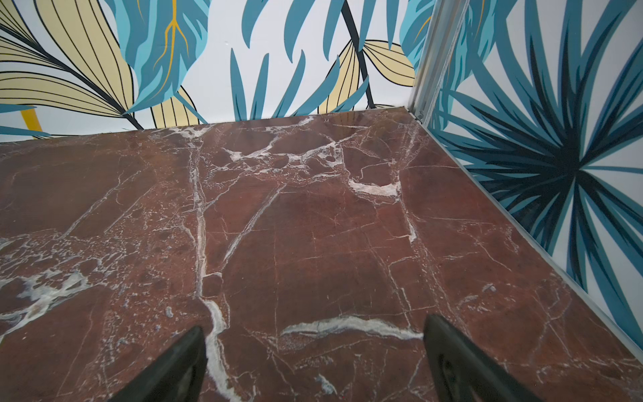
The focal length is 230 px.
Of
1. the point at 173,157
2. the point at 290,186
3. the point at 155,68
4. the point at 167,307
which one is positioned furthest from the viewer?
the point at 155,68

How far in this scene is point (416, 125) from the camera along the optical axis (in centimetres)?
38.3

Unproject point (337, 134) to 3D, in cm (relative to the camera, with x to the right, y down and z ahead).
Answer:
(3.5, -9.6, 36.6)

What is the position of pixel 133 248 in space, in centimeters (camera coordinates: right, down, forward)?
(-18.2, 4.7, 22.6)

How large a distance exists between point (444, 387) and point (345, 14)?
432 mm

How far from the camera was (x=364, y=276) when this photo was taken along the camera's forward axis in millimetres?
207

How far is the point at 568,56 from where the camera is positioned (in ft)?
0.764

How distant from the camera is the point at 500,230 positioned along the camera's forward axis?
0.239 m

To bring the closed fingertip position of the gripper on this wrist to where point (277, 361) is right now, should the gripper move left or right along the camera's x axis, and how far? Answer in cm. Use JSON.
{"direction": "left", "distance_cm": 2.8}

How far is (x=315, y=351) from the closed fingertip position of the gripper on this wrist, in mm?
92

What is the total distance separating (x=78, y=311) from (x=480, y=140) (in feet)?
1.667

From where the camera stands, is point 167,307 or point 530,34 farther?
point 530,34

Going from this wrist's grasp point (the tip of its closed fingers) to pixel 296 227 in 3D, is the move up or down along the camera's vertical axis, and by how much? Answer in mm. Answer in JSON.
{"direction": "up", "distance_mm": 21}

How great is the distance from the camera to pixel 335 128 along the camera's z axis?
14.83 inches

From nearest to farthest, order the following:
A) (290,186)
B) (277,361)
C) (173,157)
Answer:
(277,361)
(290,186)
(173,157)

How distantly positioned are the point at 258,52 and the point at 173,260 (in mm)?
318

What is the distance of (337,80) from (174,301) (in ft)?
1.295

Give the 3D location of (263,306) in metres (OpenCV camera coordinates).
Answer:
(-0.044, 0.084, 0.189)

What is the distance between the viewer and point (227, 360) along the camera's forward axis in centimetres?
16.4

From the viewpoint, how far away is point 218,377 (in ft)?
0.516

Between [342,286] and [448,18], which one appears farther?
[448,18]

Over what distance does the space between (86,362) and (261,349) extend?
0.125 metres

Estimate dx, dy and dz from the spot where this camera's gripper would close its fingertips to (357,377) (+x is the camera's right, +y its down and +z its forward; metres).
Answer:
(0.029, 0.066, 0.062)

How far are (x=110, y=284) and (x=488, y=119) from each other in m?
0.490

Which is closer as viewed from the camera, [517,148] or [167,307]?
[167,307]

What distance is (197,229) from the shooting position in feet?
0.789

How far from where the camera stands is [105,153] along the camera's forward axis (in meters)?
0.331
